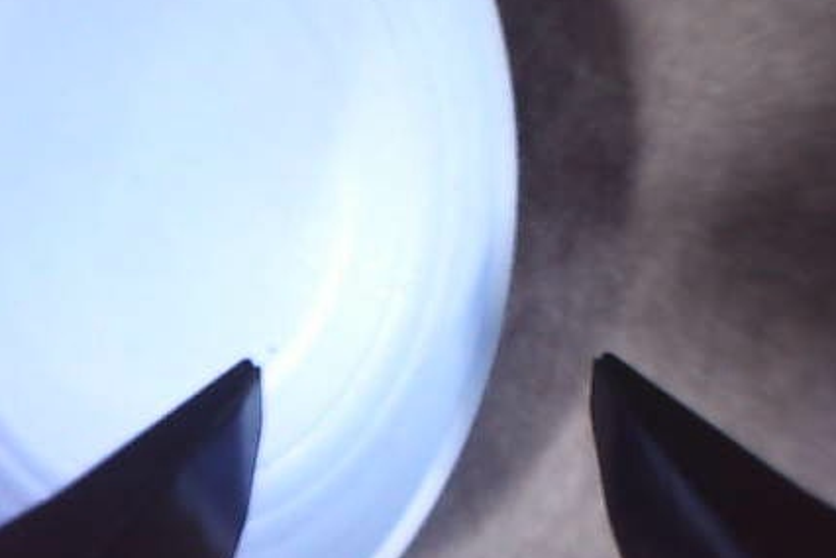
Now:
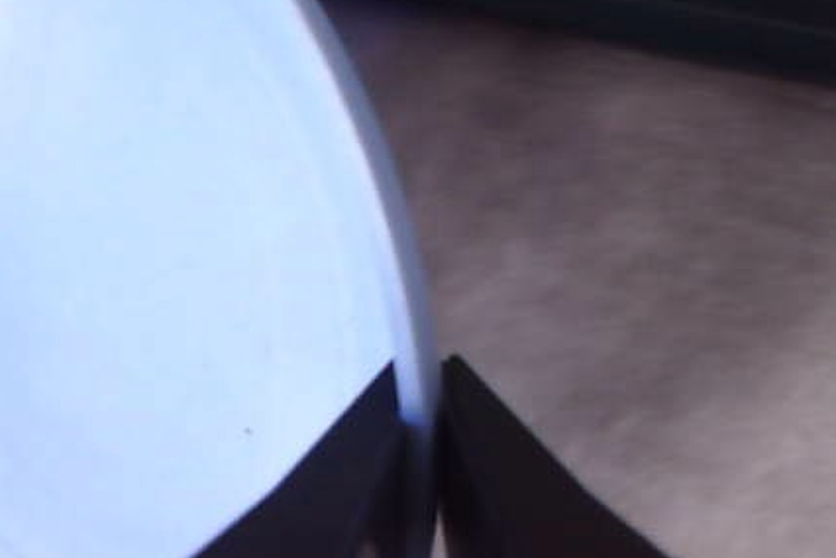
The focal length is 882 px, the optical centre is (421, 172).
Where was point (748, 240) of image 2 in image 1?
out of view
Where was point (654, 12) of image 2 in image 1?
out of view
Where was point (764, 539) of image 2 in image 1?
out of view
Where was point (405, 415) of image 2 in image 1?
on the gripper
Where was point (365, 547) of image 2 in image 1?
on the gripper
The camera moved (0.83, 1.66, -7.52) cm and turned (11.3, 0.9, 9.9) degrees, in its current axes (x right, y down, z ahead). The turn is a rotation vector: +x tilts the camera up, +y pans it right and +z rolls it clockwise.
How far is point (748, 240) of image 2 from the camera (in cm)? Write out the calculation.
Same point in image 1: out of view, so can't triangulate
Estimated depth ≈ 19.8 cm
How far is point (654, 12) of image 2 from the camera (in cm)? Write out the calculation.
Same point in image 1: out of view, so can't triangulate
Estimated depth ≈ 20.9 cm
